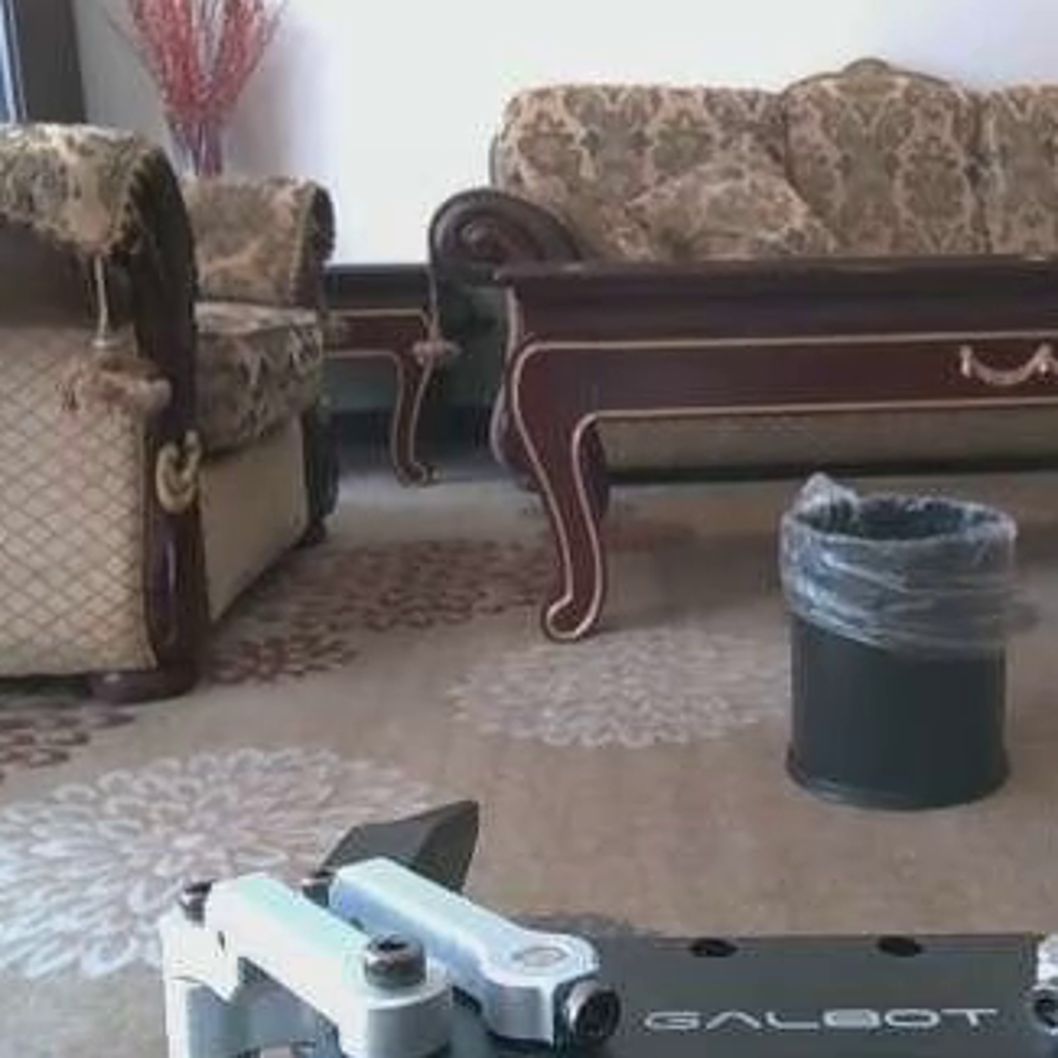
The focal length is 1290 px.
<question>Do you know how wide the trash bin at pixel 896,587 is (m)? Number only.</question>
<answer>0.200</answer>
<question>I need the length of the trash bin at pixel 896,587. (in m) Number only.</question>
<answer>0.319</answer>
